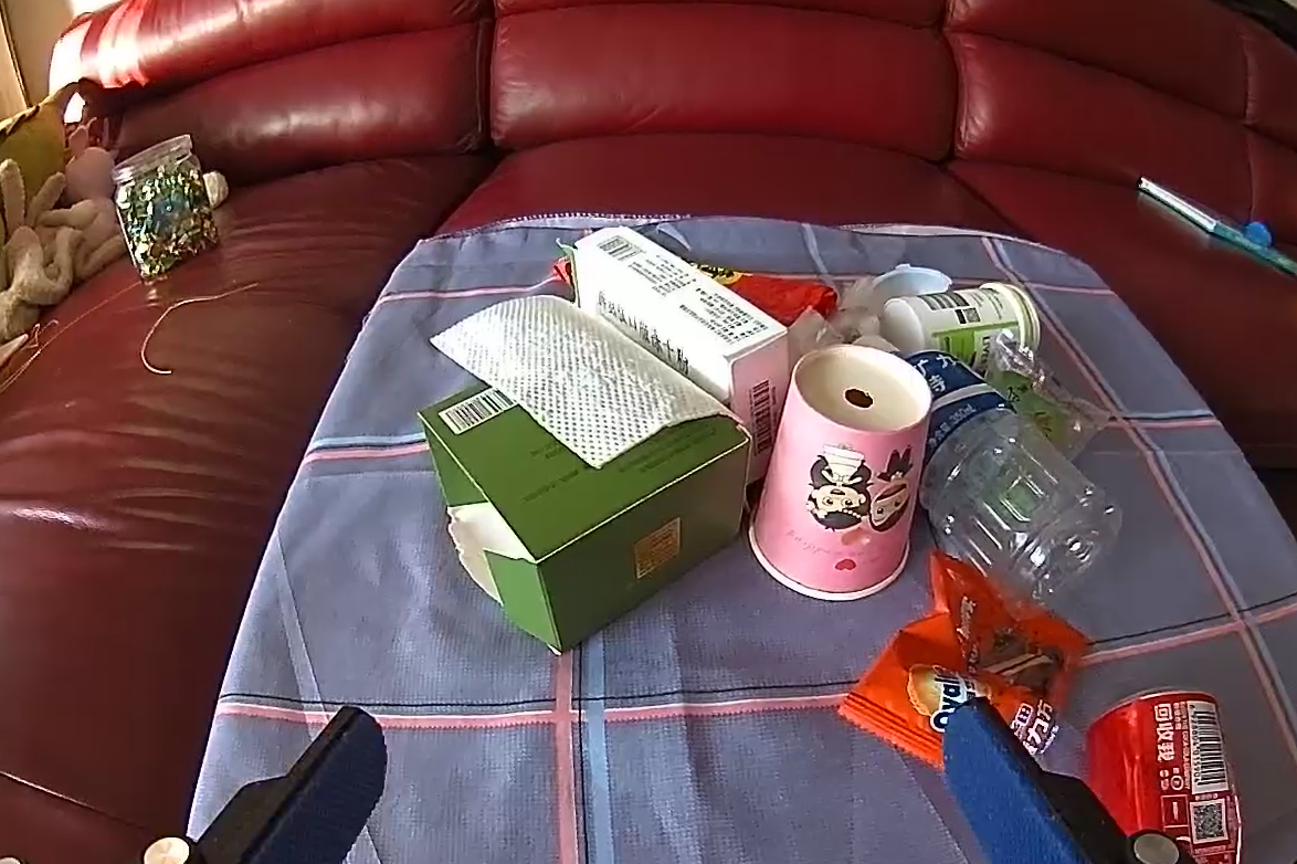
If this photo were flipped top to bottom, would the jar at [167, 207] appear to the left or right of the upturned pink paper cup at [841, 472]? left
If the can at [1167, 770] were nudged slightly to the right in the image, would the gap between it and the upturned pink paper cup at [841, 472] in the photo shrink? no
